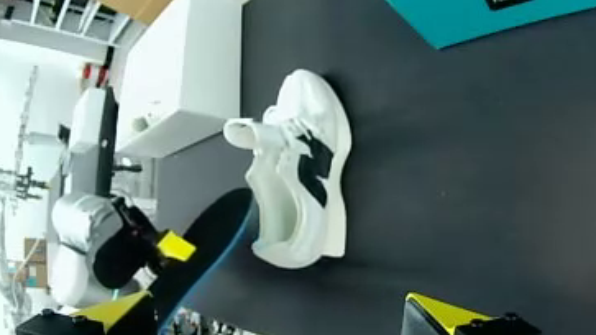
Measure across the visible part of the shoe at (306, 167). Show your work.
Real size ≈ 14.6 cm
Edge pixels: (247, 182), (349, 157)
Apparent size = √((349 - 247)² + (182 - 157)²) = 105 px
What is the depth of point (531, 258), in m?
0.294
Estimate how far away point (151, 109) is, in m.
0.804
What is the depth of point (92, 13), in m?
3.947
